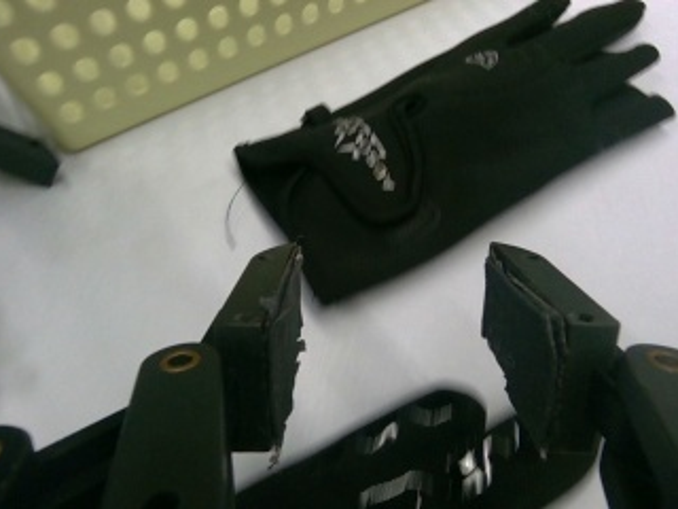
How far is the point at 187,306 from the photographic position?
0.180 m

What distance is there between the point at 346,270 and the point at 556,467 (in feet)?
0.294

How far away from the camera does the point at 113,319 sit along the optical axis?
179 millimetres

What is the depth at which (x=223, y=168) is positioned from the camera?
0.696 ft

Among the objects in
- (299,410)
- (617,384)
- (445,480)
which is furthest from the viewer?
(299,410)

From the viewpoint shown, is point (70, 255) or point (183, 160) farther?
point (183, 160)

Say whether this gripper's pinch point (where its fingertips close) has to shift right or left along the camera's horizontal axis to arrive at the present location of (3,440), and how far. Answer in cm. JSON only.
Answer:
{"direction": "left", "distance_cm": 5.4}

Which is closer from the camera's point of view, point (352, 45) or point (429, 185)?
point (429, 185)

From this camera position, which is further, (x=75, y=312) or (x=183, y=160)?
(x=183, y=160)

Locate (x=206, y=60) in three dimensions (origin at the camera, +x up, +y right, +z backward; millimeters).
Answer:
(92, -62, -220)

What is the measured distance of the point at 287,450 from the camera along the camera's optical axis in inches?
5.90

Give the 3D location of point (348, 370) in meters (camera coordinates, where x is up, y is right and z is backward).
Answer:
(-0.041, 0.004, -0.162)

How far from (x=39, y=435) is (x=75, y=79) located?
140 mm

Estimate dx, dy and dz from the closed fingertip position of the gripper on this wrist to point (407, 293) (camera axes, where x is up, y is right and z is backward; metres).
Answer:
(-0.008, 0.013, -0.062)

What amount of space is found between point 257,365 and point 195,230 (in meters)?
0.135

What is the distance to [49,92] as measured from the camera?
0.638 feet

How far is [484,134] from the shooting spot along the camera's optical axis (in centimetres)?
18.7

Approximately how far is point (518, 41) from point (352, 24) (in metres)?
0.086

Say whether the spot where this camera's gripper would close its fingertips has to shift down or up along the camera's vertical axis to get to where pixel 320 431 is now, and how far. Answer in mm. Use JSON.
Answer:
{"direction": "down", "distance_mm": 52}

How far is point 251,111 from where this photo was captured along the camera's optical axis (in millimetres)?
229

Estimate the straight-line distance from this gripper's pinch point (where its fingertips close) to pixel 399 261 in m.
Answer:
0.059

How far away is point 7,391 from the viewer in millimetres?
169

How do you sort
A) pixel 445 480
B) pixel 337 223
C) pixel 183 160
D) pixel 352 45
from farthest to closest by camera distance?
pixel 352 45 > pixel 183 160 > pixel 337 223 > pixel 445 480

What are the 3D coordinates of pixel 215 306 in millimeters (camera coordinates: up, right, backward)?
(-20, -47, -179)

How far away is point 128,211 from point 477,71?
16.4 cm

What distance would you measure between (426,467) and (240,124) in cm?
17.2

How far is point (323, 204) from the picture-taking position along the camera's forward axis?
18.0 cm
